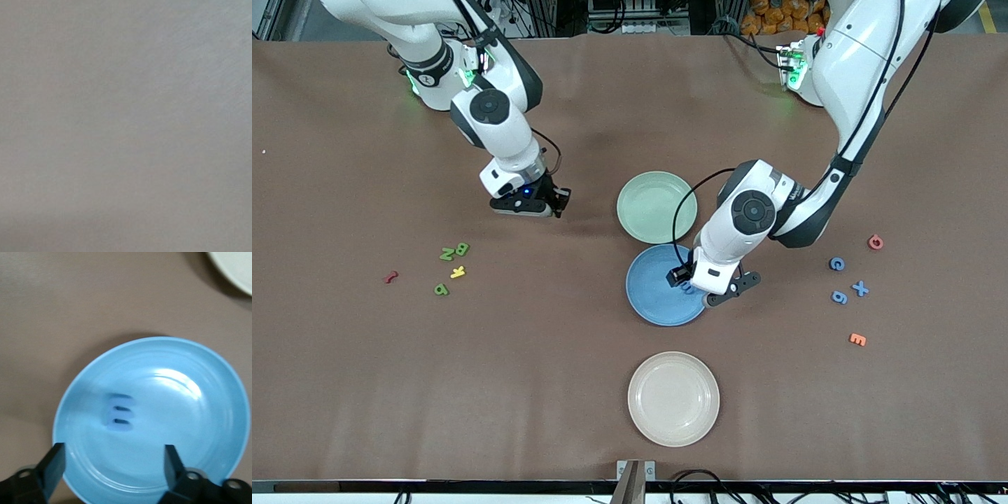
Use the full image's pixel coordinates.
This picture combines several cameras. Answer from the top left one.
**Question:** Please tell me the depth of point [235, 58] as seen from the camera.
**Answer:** I'd say 22.3 centimetres.

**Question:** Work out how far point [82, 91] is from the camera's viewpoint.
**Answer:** 21.9 centimetres.

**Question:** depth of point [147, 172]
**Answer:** About 21.9 centimetres from the camera.

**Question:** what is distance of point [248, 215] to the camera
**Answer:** Estimated at 22.0 centimetres.

